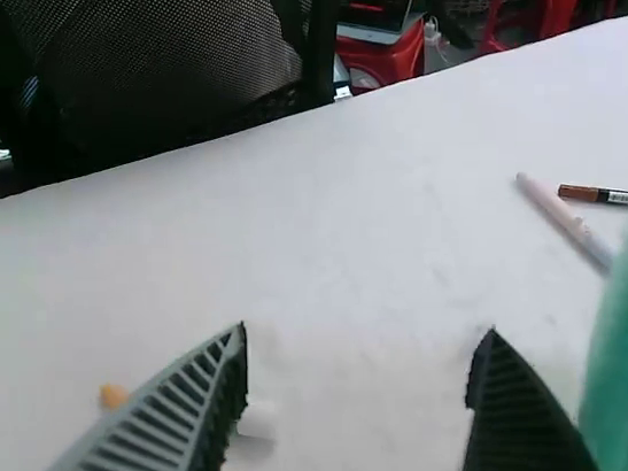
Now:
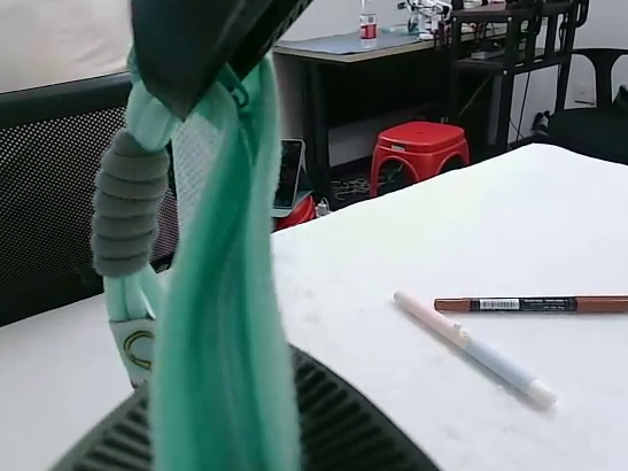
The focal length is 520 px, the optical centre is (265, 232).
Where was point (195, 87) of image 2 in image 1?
moved
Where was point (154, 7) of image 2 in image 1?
moved
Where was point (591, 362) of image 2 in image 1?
out of view
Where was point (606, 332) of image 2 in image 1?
out of view
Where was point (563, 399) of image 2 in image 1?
out of view
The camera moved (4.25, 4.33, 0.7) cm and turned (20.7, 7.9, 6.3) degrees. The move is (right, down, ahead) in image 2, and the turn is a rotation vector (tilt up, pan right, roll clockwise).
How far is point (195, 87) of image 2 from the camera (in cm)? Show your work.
Same point in image 1: it moved, so can't triangulate
Estimated depth ≈ 9.7 cm
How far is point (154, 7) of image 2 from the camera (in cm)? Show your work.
Same point in image 1: it moved, so can't triangulate
Estimated depth ≈ 9.0 cm
